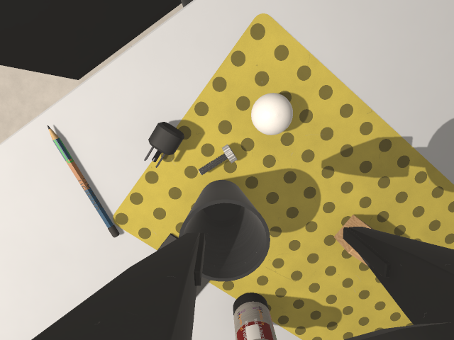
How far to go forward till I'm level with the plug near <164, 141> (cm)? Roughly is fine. 11
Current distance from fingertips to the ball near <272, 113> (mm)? 126
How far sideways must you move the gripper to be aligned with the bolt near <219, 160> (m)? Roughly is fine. left by 0.03
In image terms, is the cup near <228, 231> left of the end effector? Yes
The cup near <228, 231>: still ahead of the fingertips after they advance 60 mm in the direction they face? Yes
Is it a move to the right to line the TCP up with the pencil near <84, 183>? No
